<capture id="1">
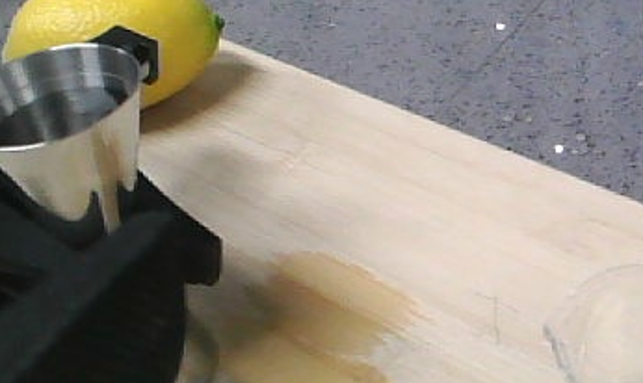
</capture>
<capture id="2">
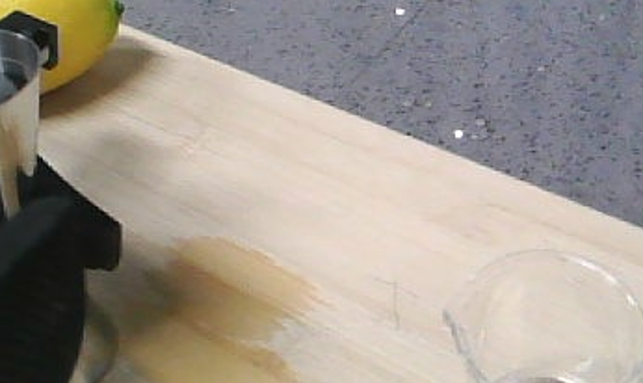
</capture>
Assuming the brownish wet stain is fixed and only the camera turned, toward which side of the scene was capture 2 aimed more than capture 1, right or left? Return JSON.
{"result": "right"}
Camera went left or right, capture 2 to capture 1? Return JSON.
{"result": "left"}
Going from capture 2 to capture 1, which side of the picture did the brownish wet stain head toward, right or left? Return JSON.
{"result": "right"}
